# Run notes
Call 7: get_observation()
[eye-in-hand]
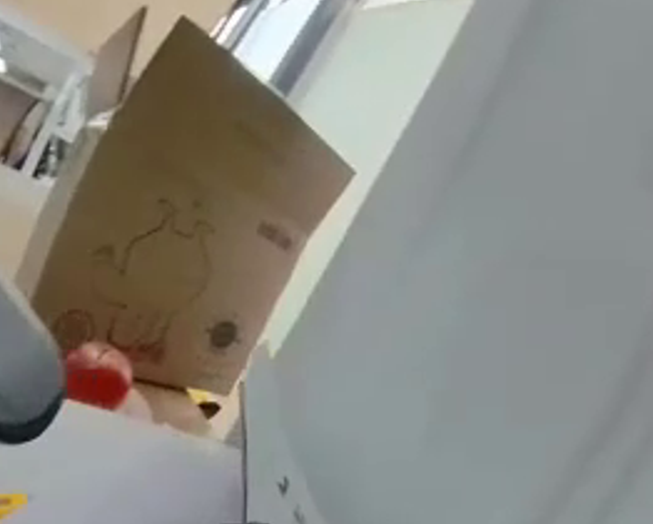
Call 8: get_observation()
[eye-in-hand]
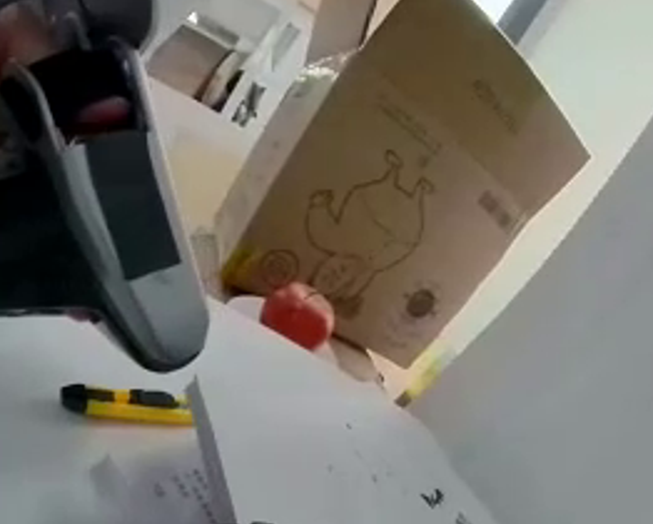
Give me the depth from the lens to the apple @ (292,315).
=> 37.3 cm
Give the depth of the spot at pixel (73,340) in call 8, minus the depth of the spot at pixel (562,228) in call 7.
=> -19.7 cm
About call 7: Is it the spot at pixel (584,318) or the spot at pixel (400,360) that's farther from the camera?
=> the spot at pixel (400,360)
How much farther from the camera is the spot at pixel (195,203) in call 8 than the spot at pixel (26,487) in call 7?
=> 103.7 cm
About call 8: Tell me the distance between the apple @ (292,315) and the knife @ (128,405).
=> 24.2 cm
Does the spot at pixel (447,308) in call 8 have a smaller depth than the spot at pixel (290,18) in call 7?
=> yep
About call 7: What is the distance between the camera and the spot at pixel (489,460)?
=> 30.1 cm
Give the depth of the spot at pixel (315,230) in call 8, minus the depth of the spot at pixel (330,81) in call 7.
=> -85.2 cm
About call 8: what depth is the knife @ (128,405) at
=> 13.6 cm
